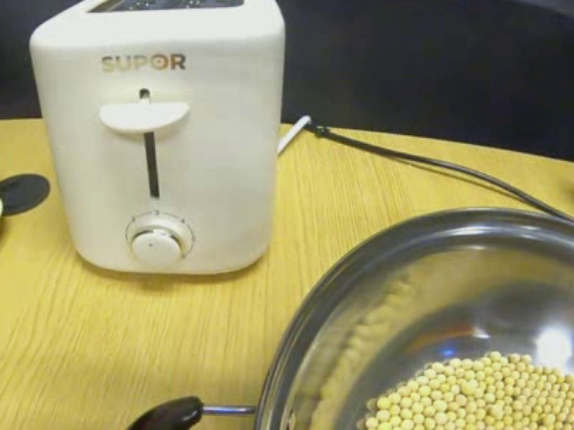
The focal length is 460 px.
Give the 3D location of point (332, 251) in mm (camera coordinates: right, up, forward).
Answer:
(30, -26, 297)

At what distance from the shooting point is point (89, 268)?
0.255 metres

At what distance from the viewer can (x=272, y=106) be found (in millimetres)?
207

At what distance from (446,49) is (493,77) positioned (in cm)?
8.3

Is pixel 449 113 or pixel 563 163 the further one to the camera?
pixel 449 113

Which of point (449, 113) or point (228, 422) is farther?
point (449, 113)

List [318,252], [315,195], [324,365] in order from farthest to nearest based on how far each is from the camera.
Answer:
[315,195]
[318,252]
[324,365]

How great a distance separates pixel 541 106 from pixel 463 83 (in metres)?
0.134

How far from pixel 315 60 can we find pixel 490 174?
9.62 inches

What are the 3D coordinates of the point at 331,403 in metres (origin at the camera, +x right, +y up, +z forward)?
(0.021, -0.088, 0.175)

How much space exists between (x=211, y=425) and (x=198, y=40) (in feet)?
0.625

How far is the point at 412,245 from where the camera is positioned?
203mm

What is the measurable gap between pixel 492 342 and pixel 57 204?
0.306 metres

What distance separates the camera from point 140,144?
0.639ft

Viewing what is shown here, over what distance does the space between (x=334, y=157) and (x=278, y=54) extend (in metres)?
0.215

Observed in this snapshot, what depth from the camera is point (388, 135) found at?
0.446 metres

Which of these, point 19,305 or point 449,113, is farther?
point 449,113

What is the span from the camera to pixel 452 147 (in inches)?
17.54

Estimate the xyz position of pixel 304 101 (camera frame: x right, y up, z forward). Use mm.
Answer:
(24, 156, 539)

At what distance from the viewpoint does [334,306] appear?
0.559 ft

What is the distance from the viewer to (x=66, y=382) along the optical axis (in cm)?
18.8

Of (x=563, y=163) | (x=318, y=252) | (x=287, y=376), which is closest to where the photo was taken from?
(x=287, y=376)

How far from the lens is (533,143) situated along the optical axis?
0.594 meters
